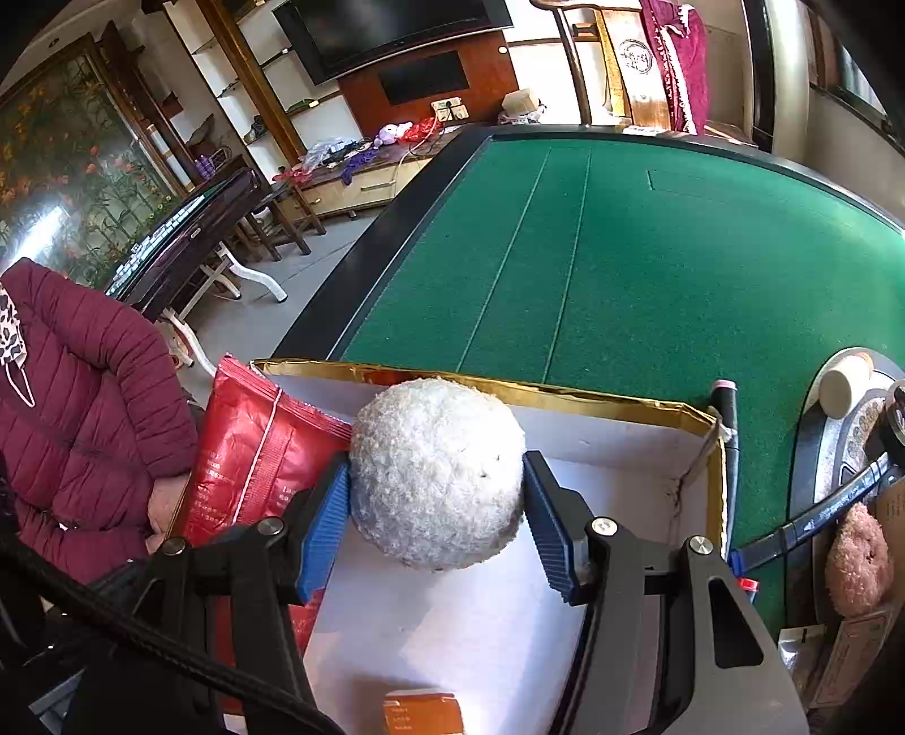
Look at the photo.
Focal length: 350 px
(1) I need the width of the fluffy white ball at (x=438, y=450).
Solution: Around 2.0 in
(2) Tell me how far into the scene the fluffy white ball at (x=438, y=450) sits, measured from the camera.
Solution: Around 3.7 in
